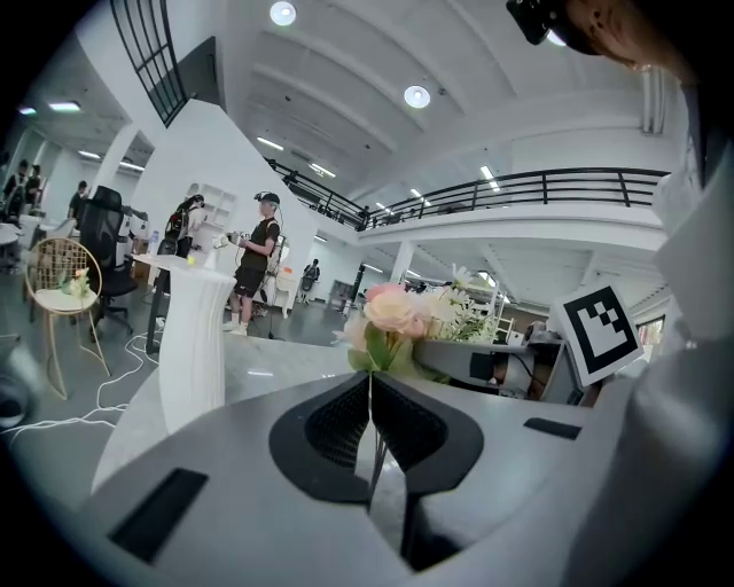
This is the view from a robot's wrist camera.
From the camera's viewpoint, the farther of the point at 258,373 and the point at 364,153 is the point at 364,153.
Weighing the point at 262,359 against the point at 268,315 for camera distance, the nearer is the point at 262,359.
From where the picture was taken, the point at 229,196 is about 248 cm away.
Looking at the point at 400,167 and the point at 430,239, what sits nearer the lens is the point at 430,239.
